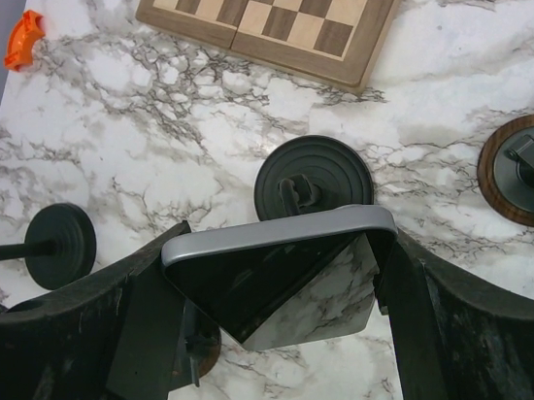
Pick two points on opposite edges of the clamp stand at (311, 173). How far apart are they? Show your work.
Actual size ~ 10.8 cm
Opposite edges: (255, 182), (366, 166)
Size in the image = sqrt((366 - 255)**2 + (182 - 166)**2) = 112 px
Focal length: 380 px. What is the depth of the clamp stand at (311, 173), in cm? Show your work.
Depth = focal length * actual size / size in the image = 380 * 10.8 / 112 = 36.6 cm
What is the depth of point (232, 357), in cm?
40.0
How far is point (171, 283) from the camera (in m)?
0.120
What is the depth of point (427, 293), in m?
0.091
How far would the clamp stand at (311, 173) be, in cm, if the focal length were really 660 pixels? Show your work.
Depth = focal length * actual size / size in the image = 660 * 10.8 / 112 = 63.6 cm
